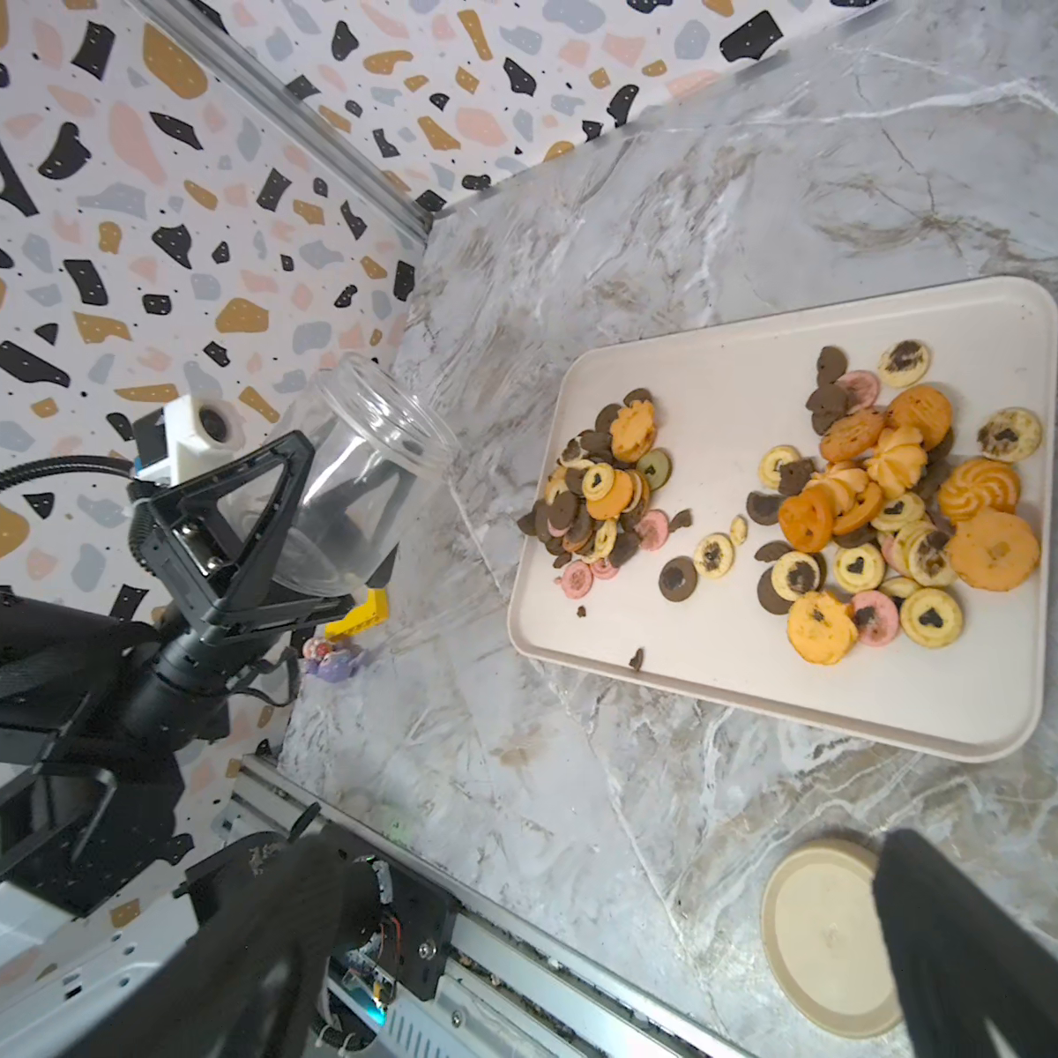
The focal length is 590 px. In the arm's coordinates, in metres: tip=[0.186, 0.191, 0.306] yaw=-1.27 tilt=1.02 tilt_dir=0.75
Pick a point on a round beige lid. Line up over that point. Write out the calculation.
Round beige lid: pixel (824, 945)
Going straight down, the gripper lands at: (933, 823)
Offset right in the picture ≈ -0.059 m
Offset up in the picture ≈ -0.056 m
Picture right, in the arm's axes = (cos(yaw), sin(yaw)) = (cos(-1.27), sin(-1.27)) = (0.296, -0.955)
Picture up, in the arm's axes = (-sin(yaw), cos(yaw)) = (0.955, 0.296)
Move = offset right × picture right + offset up × picture up = -0.059 × (0.296, -0.955) + (-0.056) × (0.955, 0.296) = (-0.071, 0.040) m
Target = tip + move = (0.186, 0.191) + (-0.071, 0.040) = (0.115, 0.231) m
Distance to move = √((-0.071)² + 0.040²) = 0.081 m
Lined up before moving (within 0.02 m)? 0.081 ≥ 0.02, so no
